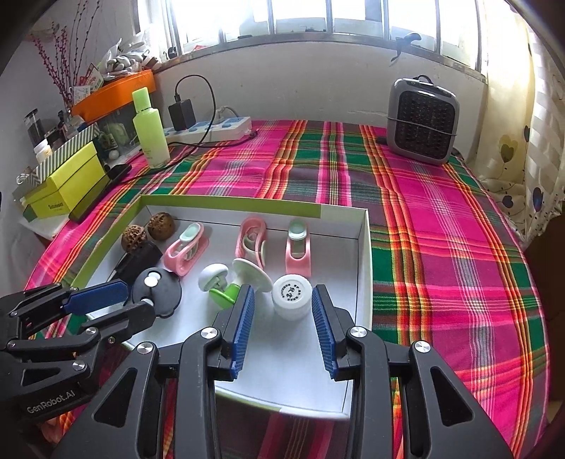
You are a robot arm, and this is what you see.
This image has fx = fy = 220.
The estimated depth of the surface at (282, 142) from the camera is 13.8 in.
Looking at the surface at (166, 240) and the surface at (265, 386), the camera sits closer to the surface at (265, 386).
The 3D distance between the surface at (268, 358) and the surface at (343, 118) comes to 21.6 in.
The surface at (114, 122) lies at roughly 15.5 in from the camera.
Depth comparison of the surface at (268, 358) and the surface at (343, 118): the farther is the surface at (343, 118).
The z-distance from the camera to the surface at (421, 224) is 7.7 in.
